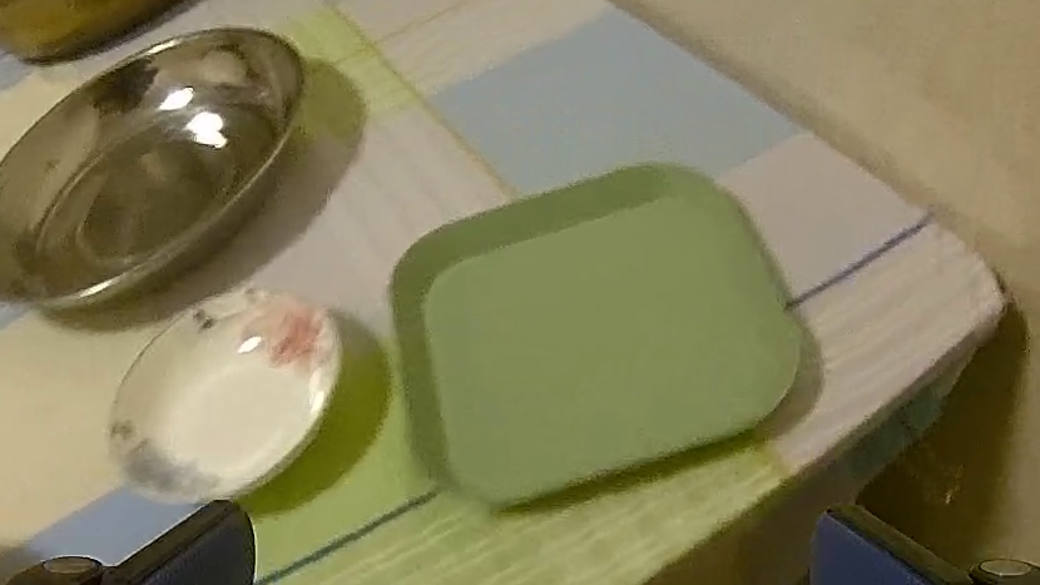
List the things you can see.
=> Green tray, white floral dish, shiny metal bowl, patterned tablecloth, gripper fingers
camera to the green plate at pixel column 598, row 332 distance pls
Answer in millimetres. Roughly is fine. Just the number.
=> 363
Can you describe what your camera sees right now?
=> A table covered with a colourful patterned cloth holds a green tray, a small white floral dish and a shiny metal bowl. Part of another rounded object shows at the top left corner, and the tips of a gripper are visible along the bottom edge.
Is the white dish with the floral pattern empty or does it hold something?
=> It's empty.
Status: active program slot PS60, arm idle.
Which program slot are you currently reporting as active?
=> PS60
